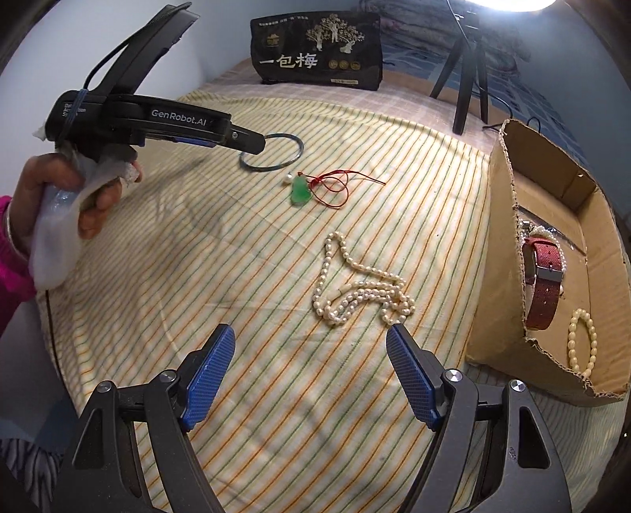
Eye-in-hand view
- distance camera to pixel (487, 196) (inches): 7.4
- 3D distance between pixel (149, 293) and pixel (298, 298) (inches): 5.0
- pixel (298, 298) vs pixel (336, 133) closest: pixel (298, 298)
- nearest pick (pixel (379, 388), pixel (149, 293)): pixel (379, 388)
- camera range to pixel (218, 96) (inches): 13.9
- line length pixel (379, 388) to pixel (218, 96) (inches): 19.5
